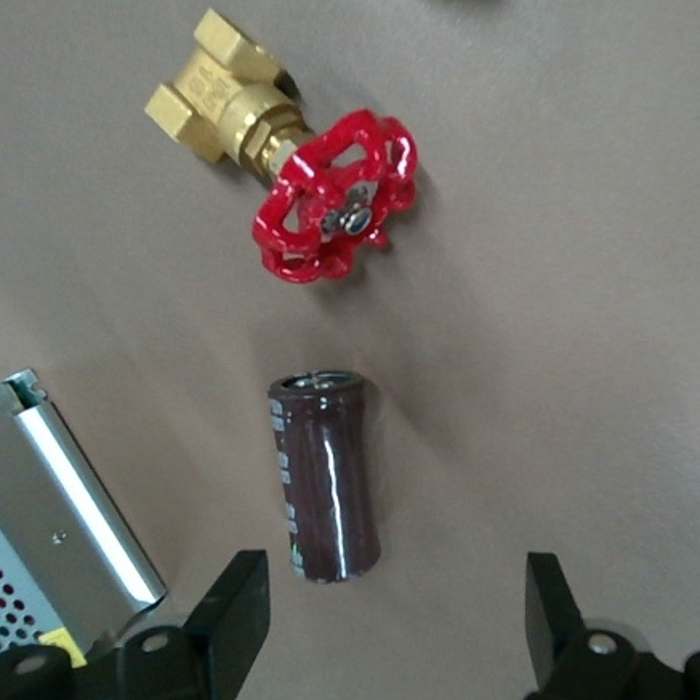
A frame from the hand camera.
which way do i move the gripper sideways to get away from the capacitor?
Right.
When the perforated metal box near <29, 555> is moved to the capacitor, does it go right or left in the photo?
Right.
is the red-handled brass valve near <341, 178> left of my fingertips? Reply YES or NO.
YES.
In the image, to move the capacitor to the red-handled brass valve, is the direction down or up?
Up.
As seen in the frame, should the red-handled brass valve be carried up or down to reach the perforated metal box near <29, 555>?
Down.
